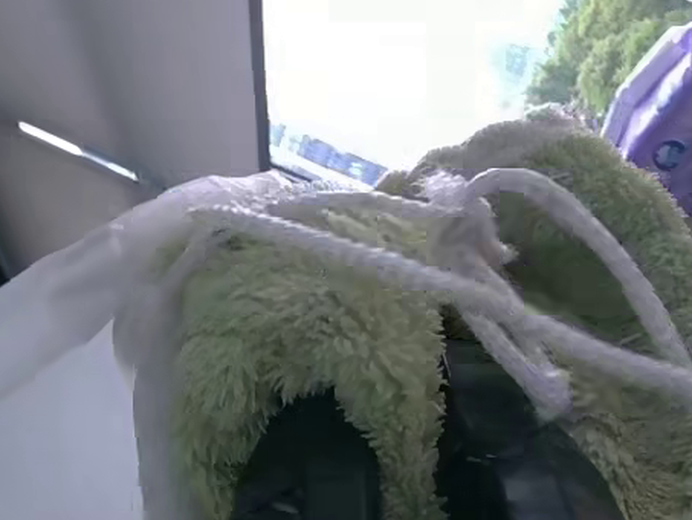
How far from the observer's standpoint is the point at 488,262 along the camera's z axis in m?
0.08

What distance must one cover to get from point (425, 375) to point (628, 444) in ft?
0.11

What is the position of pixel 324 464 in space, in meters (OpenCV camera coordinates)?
(-0.002, 0.021, 0.062)

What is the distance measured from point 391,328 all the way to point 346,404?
0.01 m

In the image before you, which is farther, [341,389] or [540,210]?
[540,210]

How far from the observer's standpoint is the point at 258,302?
76mm

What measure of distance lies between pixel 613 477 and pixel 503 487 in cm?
3.0

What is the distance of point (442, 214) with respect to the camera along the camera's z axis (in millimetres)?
82

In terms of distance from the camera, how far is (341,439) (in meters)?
0.07

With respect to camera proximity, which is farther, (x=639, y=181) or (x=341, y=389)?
(x=639, y=181)

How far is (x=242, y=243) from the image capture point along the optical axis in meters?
0.08

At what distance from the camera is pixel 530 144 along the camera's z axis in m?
0.10

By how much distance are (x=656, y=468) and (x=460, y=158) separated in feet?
0.18

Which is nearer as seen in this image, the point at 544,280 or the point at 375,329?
the point at 375,329

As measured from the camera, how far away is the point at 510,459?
61 mm

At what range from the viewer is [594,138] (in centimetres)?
9.9

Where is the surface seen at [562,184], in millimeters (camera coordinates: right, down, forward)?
(35, -12, 99)

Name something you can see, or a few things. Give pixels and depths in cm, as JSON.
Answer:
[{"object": "light-green towel", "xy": [297, 367], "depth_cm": 7.1}]
